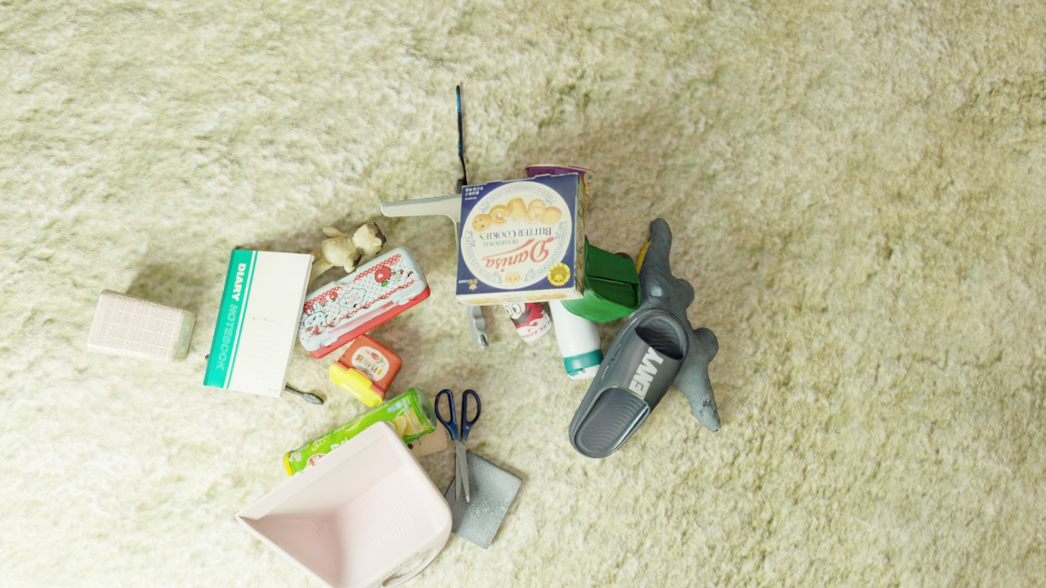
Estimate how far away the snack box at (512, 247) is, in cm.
108.8
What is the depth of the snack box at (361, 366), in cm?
111.3
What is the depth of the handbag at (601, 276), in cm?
113.4
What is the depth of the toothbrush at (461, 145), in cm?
120.4
